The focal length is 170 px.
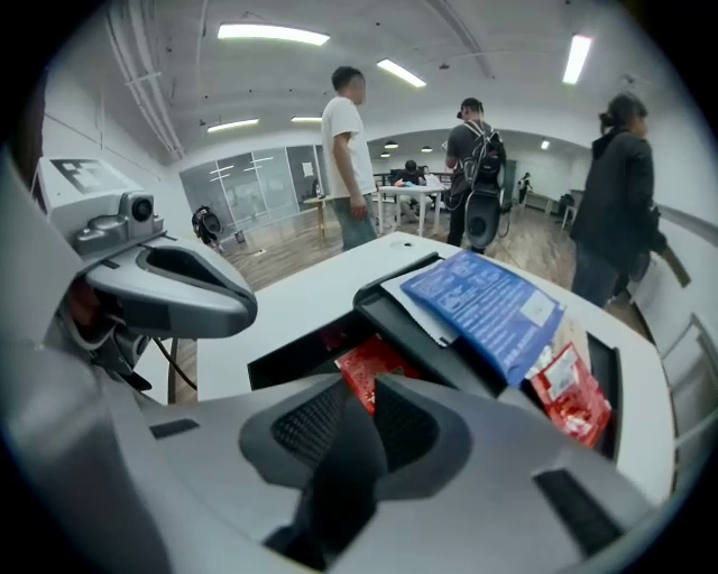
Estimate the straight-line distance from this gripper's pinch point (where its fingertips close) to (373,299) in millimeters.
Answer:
72

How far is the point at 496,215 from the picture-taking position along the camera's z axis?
3.453ft

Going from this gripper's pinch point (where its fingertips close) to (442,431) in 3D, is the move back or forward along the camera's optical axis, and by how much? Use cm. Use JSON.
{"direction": "back", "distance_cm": 6.0}

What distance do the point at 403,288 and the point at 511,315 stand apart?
0.092 m

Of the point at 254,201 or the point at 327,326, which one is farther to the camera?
the point at 254,201

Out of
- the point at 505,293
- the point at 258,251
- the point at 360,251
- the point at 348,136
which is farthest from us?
the point at 258,251

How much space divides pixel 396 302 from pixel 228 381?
227 mm

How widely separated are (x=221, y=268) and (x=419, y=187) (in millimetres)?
2646

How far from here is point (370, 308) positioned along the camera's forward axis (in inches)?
6.00

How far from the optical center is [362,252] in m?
0.430

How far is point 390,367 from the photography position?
14.6 centimetres

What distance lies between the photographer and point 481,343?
9.3 centimetres

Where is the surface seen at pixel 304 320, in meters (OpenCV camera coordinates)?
(-0.088, 0.046, 0.253)

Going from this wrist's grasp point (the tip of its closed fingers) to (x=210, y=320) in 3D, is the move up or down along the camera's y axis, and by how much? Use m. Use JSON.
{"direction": "up", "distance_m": 0.038}

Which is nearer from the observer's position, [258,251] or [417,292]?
[417,292]

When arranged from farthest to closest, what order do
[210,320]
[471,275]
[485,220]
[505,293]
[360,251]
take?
[485,220] > [360,251] > [471,275] > [505,293] > [210,320]

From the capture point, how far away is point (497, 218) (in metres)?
1.057

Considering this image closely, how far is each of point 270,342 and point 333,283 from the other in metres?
0.161

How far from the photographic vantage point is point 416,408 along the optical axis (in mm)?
66

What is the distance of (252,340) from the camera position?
22.3 centimetres

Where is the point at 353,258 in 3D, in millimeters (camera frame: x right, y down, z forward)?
(-18, -78, 408)

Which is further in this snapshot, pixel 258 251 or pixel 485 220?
pixel 258 251

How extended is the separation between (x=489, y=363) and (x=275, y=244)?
11.115ft

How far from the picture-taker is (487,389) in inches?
3.21

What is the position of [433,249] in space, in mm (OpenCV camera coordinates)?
(187, -106, 412)

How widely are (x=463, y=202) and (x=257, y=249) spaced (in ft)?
10.639

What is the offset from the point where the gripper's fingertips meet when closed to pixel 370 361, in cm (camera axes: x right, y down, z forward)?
(1.6, 1.5, 4.8)
